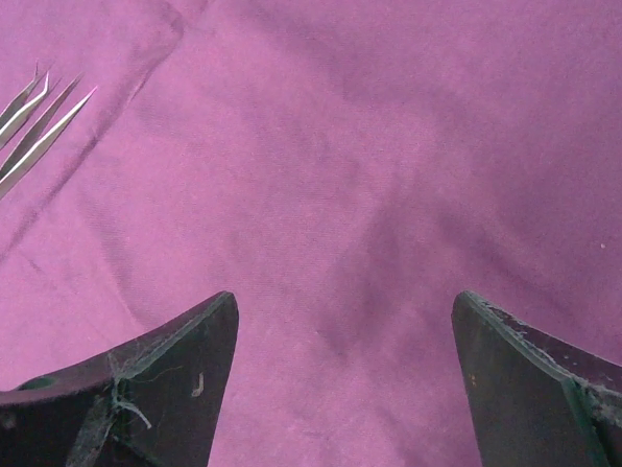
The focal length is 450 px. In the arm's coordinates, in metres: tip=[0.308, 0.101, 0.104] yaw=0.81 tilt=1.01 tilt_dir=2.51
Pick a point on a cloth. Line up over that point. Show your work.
Cloth: pixel (347, 154)
Spot straight below the gripper: (381, 300)
Gap right in the picture ≈ -0.018 m
Gap up in the picture ≈ 0.082 m
Picture right, in the arm's axes = (cos(yaw), sin(yaw)) = (cos(0.81), sin(0.81)) = (0.689, 0.724)
Picture up, in the arm's axes = (-sin(yaw), cos(yaw)) = (-0.724, 0.689)
Move = gap right · picture right + gap up · picture up = -0.018 · (0.689, 0.724) + 0.082 · (-0.724, 0.689) = (-0.072, 0.043) m
Target = tip + move = (0.308, 0.101) + (-0.072, 0.043) = (0.236, 0.144) m
Distance to move = √((-0.072)² + 0.043²) = 0.084 m
Lined up before the move (within 0.02 m)? 0.084 ≥ 0.02, so no
